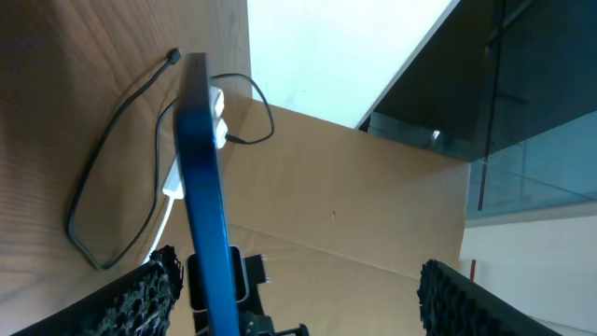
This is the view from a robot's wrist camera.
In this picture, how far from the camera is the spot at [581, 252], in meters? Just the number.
1.97

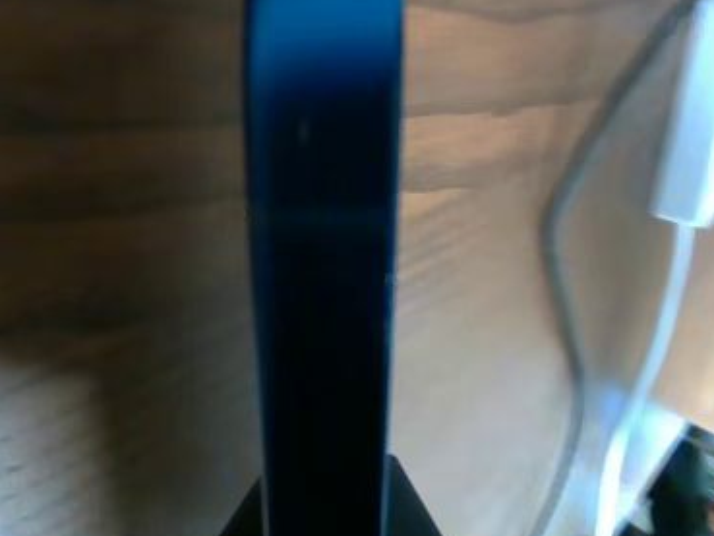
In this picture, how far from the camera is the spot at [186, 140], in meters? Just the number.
0.11

